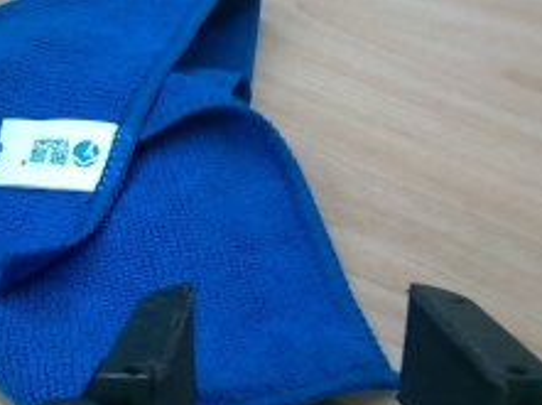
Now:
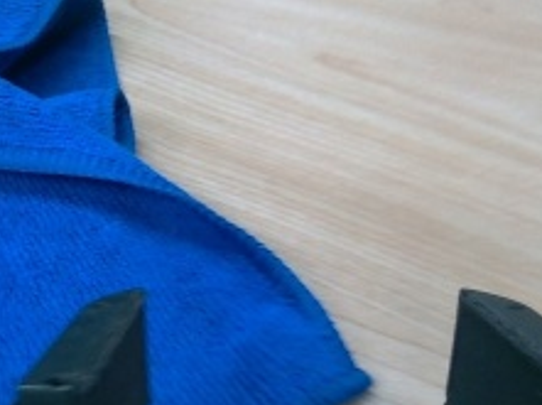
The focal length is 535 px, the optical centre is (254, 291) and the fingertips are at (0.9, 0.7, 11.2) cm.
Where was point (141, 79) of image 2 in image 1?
[317, 85]
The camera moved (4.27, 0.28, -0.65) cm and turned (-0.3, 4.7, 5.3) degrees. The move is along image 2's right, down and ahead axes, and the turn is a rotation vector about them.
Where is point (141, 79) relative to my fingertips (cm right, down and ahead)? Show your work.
Same point in image 1: (317, 85)
Lens distortion: small
Corrected for the turn = (317, 85) rotated by (0.3, -4.7, -5.3) degrees = (254, 80)
Parallax in x = 254 - 141 = 113 px
Pixels from centre = 254 - 254 = 0 px
Depth = (focal length * move right - pixels from centre * move ahead) / parallax = (535 * 4.27 - 0 * (-0.65)) / 113 = (2284.45 - 0) / 113 = 2284.45 / 113 = 20.2 cm
Right of the camera = (x - centre x) * depth / focal length = (141 - 254) * 20.2 / 535 = -4.3 cm
Down from the camera = (y - centre y) * depth / focal length = (79 - 291) * 20.2 / 535 = -8.0 cm
From the fingertips = (right, down, depth) - fingertips = (-4.3, -8.0, 20.2) - (0.9, 0.7, 11.2) = (-5.2, -8.7, 9.0) cm
Would the fingertips close on that exact spot? no
